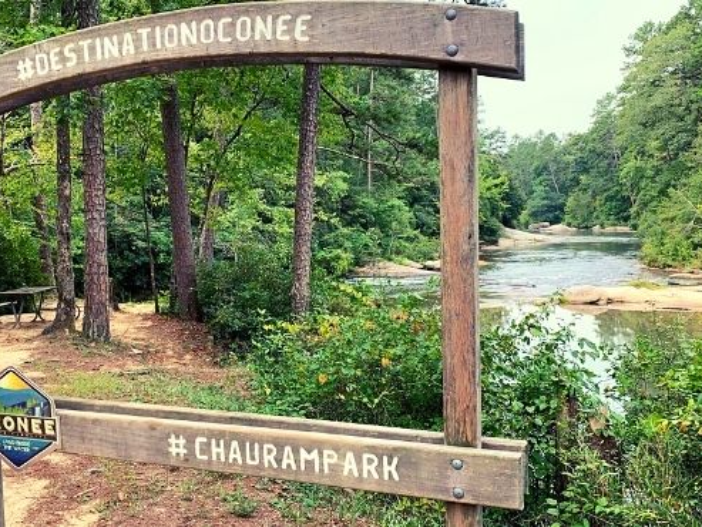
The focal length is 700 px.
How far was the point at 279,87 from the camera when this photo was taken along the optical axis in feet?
42.6

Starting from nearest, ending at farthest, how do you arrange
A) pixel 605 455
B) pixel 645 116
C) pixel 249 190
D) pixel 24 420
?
pixel 24 420, pixel 605 455, pixel 249 190, pixel 645 116

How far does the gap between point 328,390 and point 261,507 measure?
4.64ft

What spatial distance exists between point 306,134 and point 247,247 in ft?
12.0

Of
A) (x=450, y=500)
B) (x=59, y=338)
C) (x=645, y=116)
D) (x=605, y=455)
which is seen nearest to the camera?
(x=450, y=500)

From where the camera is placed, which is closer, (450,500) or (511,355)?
(450,500)

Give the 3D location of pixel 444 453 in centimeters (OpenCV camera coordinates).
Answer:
(32, 65, 241)

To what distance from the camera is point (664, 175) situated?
39.1 metres

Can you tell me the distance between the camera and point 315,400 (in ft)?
19.1

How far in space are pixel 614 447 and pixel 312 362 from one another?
2438 millimetres

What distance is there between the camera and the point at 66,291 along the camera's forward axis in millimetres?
10673

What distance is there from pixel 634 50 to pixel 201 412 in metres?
55.1

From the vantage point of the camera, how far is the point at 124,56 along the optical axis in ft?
8.87

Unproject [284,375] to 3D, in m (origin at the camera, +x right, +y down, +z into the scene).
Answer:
(-0.64, 1.07, 6.67)

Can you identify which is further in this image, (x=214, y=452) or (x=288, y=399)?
(x=288, y=399)

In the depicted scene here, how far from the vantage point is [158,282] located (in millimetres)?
20945

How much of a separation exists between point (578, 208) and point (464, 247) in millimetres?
66116

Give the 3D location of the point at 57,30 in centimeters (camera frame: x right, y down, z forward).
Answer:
(-331, -263, 771)

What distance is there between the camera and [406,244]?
31856 mm

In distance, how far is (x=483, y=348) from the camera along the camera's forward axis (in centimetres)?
531

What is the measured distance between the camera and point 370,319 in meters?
6.24

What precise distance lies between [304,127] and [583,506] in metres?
7.17
